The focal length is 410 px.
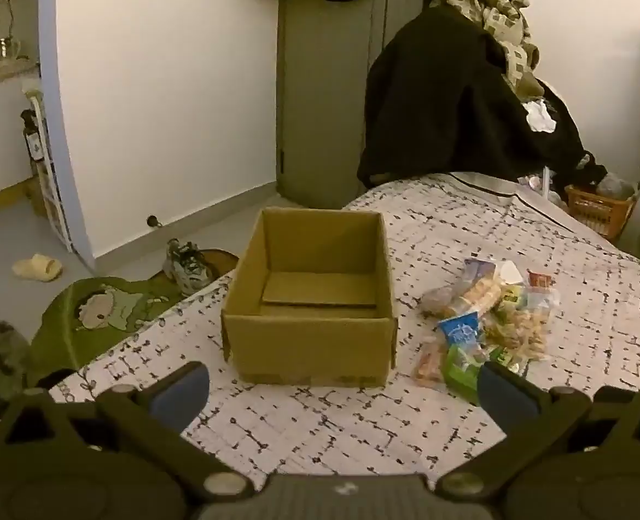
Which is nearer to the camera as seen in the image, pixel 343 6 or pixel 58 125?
pixel 58 125

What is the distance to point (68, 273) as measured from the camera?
4.258ft

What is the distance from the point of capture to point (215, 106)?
1443 mm

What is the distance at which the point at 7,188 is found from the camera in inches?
71.10

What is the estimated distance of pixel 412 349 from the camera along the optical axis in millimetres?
443

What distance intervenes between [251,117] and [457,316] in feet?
4.630

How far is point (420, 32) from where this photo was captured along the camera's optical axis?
0.724m

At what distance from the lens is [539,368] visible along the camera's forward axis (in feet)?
1.291

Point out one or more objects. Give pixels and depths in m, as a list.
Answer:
- green rug [98, 319]: 1.114 m

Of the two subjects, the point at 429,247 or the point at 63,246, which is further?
the point at 63,246

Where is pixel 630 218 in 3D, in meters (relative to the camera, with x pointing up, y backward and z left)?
(0.092, -0.669, -0.649)

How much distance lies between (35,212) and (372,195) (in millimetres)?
1809

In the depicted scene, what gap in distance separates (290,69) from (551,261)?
4.486ft

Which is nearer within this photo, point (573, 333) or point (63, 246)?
point (573, 333)

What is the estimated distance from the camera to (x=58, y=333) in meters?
1.043

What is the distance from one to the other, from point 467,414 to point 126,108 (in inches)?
51.42

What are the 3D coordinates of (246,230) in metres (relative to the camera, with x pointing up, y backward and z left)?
(0.119, -1.611, 0.292)

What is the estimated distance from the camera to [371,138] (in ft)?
2.775
